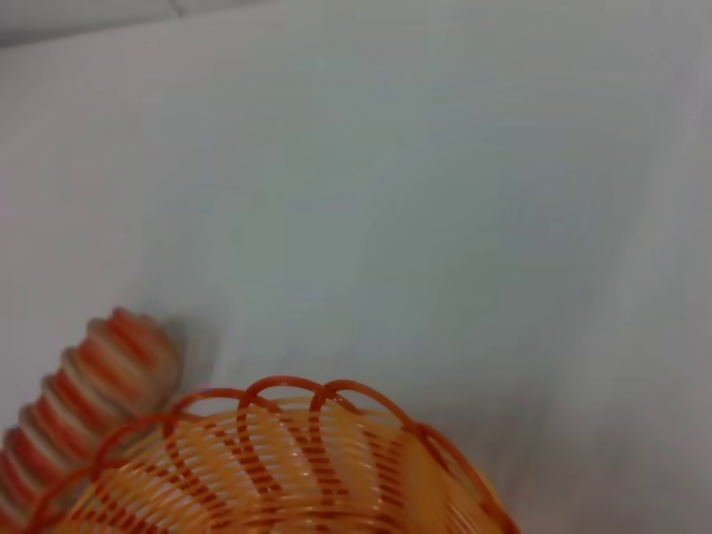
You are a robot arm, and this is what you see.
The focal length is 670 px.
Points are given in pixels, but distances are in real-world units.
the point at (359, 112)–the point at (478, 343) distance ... 17.6cm
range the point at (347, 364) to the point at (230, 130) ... 21.7cm
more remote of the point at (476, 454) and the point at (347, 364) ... The point at (347, 364)
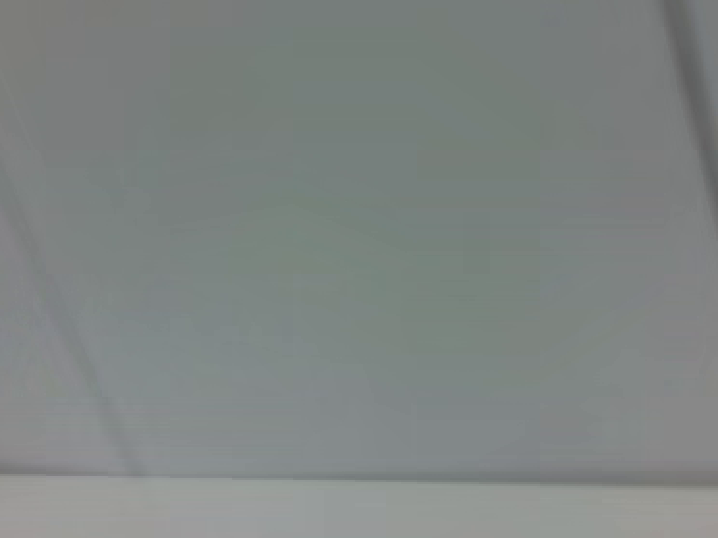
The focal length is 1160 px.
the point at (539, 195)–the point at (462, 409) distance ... 13.7cm
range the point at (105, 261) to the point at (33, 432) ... 20.8cm
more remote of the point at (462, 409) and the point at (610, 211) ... The point at (462, 409)
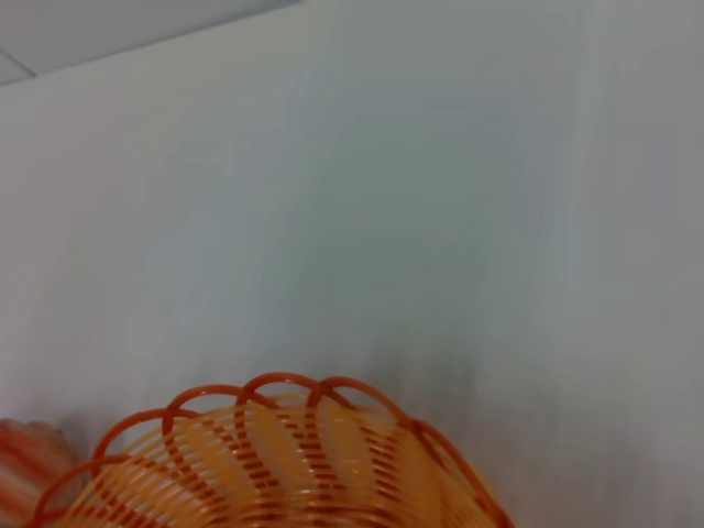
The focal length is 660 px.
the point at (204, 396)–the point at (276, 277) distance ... 6.5cm
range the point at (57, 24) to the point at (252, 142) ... 19.3cm
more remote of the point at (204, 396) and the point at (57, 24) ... The point at (57, 24)
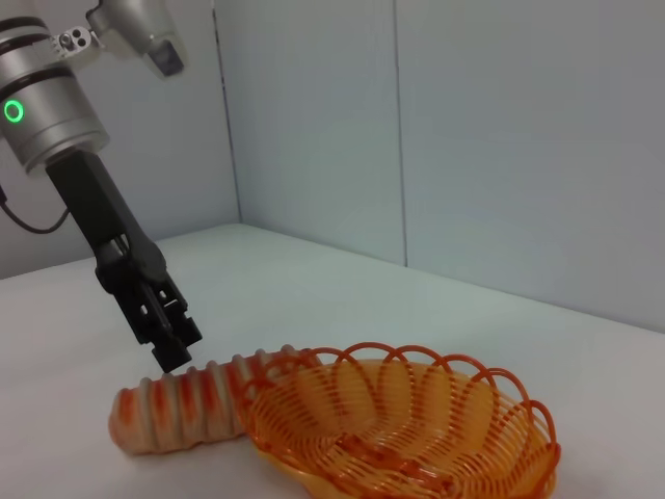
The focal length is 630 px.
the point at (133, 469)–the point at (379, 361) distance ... 17.6cm
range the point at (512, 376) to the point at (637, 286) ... 23.7cm
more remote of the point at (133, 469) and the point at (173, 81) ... The point at (173, 81)
